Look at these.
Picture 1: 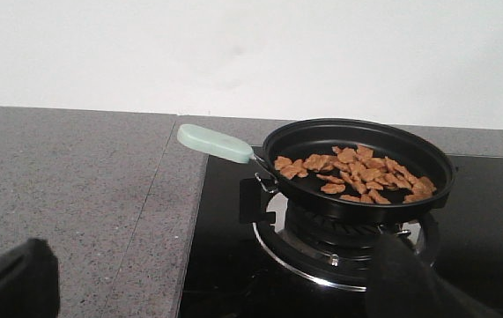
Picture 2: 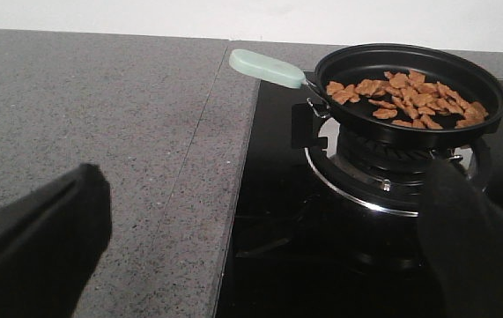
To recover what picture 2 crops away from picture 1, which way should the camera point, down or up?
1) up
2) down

1

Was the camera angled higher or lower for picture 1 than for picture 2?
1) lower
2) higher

2

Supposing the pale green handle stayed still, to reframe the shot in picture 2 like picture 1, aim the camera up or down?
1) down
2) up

2

